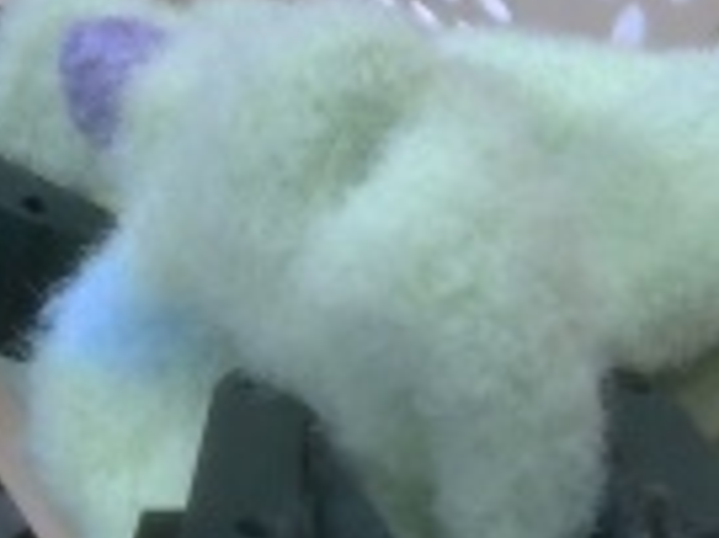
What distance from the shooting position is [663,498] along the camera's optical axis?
7.5 cm

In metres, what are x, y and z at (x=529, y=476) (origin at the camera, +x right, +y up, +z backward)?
(0.012, -0.015, -0.081)

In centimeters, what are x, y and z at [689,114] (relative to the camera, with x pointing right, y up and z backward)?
(2.5, 1.1, -8.9)

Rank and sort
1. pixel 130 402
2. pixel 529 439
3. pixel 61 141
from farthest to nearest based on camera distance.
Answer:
pixel 61 141 > pixel 130 402 > pixel 529 439

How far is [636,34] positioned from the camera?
22.0 centimetres

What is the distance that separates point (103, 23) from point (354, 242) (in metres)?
0.07

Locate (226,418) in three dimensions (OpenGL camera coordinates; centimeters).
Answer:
(-1.0, -1.2, -8.8)

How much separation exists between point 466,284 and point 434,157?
0.034 ft

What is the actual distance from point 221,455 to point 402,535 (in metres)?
0.02

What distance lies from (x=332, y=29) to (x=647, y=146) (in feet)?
0.08

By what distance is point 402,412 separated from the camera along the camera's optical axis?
85 millimetres

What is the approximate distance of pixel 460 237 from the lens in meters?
0.08

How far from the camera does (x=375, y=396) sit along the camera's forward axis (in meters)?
0.09

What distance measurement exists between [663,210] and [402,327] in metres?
0.02

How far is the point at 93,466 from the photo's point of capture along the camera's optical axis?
0.11m

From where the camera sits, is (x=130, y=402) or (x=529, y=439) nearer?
(x=529, y=439)

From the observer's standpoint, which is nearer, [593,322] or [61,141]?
[593,322]

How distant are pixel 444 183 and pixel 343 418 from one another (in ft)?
0.06

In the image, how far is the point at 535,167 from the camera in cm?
8.7

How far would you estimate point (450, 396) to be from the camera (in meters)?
0.08

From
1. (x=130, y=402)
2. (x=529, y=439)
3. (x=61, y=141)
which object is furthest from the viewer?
(x=61, y=141)

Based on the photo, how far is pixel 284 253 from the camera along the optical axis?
0.09 m
